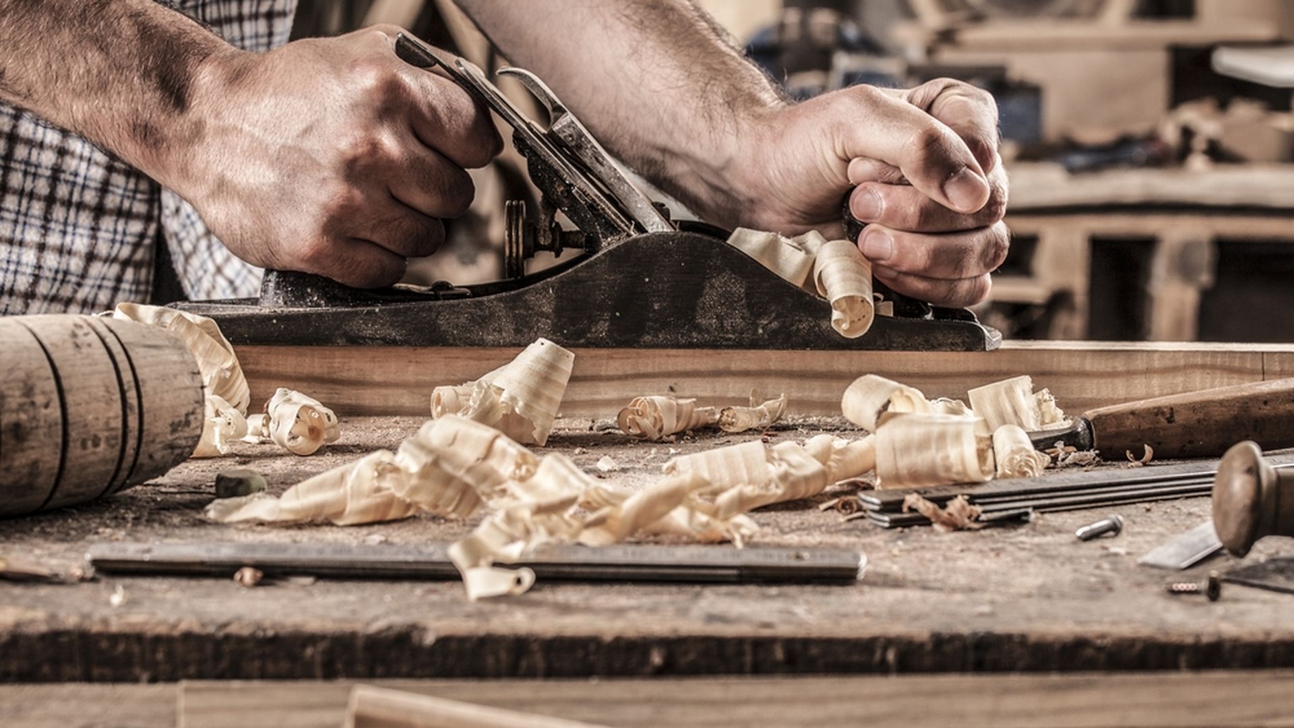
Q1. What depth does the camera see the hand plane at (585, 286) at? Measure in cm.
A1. 80.1cm

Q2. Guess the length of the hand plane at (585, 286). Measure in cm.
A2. 35.0cm

